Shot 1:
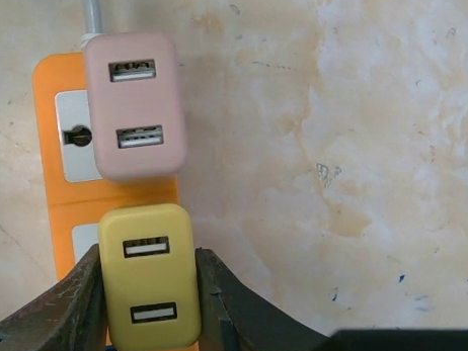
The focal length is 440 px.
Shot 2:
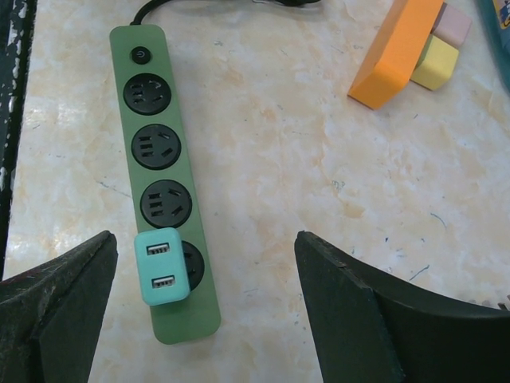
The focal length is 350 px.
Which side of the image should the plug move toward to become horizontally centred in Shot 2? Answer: right
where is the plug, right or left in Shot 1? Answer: left
